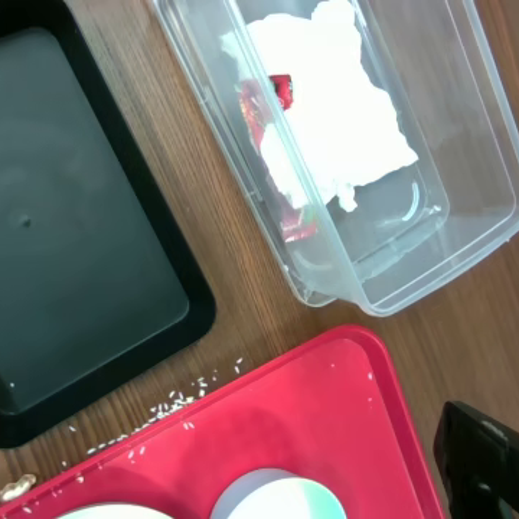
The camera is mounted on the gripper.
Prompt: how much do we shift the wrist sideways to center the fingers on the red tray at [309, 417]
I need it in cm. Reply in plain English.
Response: The arm's lateral step to align the jaws with the red tray at [309, 417] is 8.7 cm to the right.

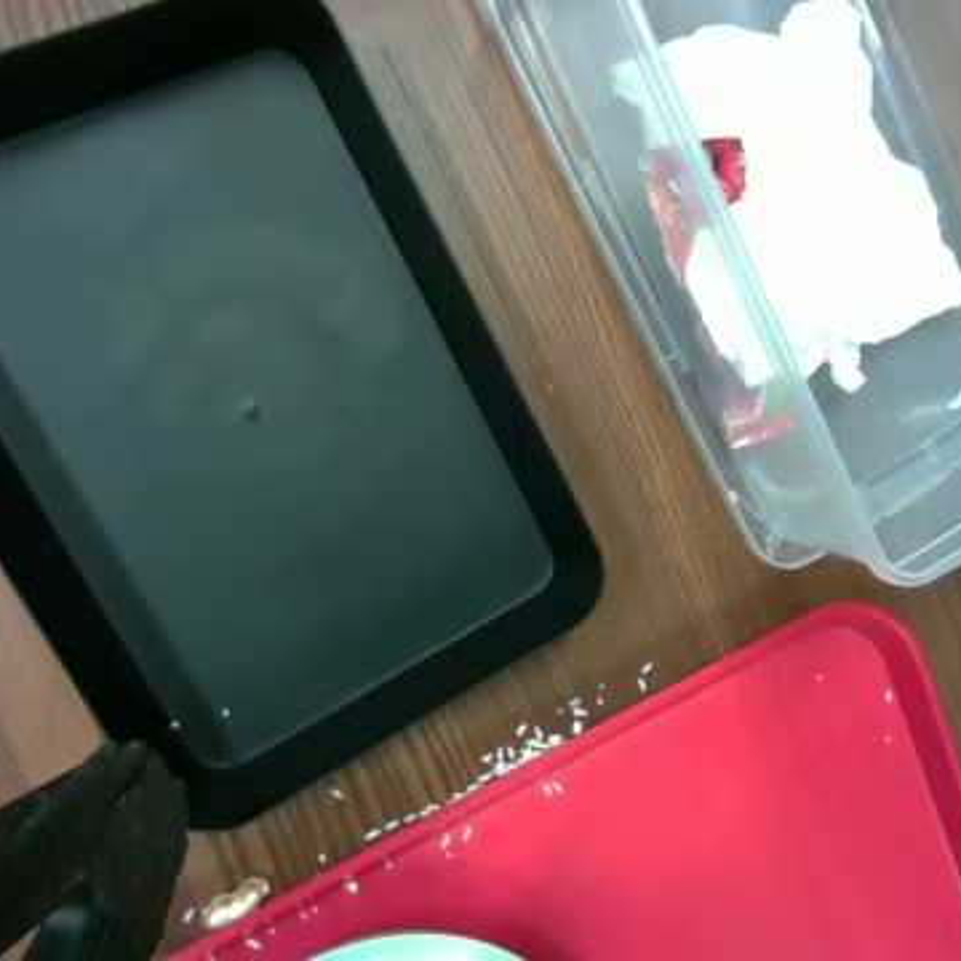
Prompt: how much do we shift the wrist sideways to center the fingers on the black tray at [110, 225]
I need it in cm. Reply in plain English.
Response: The arm's lateral step to align the jaws with the black tray at [110, 225] is 18.5 cm to the left.

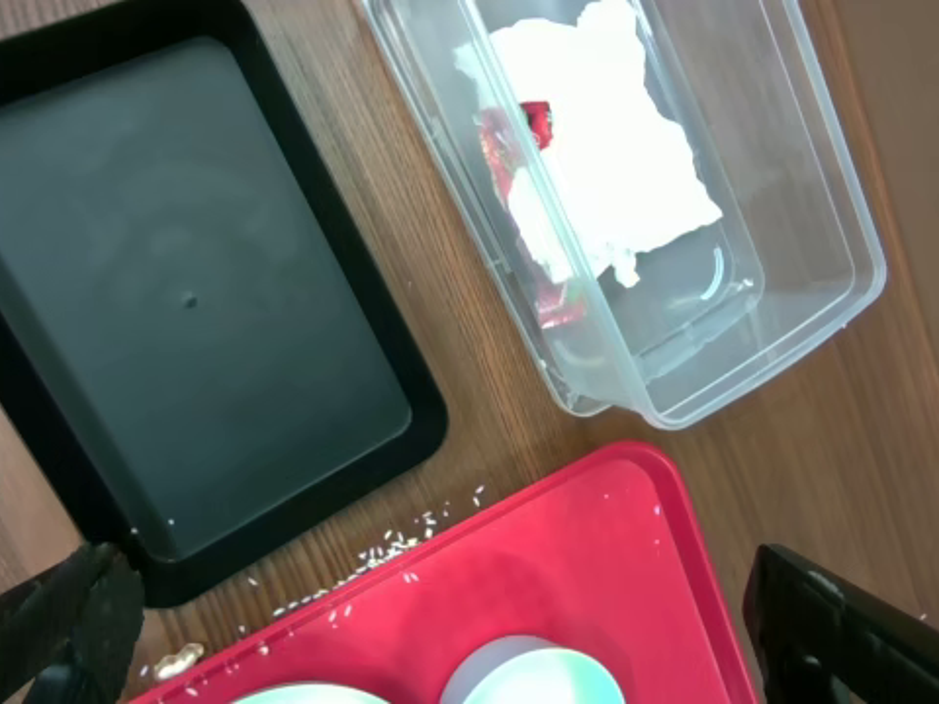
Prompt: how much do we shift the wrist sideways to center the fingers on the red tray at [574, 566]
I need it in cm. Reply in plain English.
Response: The arm's lateral step to align the jaws with the red tray at [574, 566] is 8.7 cm to the right.

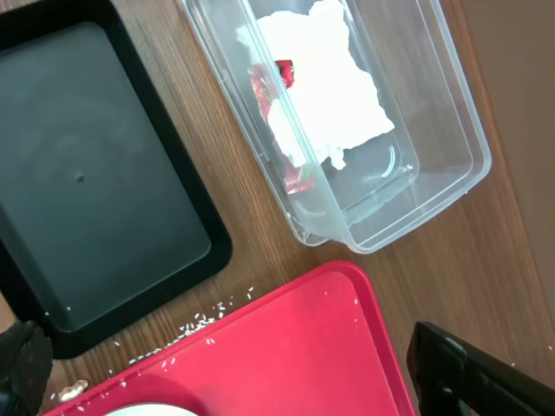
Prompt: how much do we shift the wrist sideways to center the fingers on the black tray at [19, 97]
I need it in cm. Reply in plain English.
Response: The arm's lateral step to align the jaws with the black tray at [19, 97] is 18.5 cm to the left.

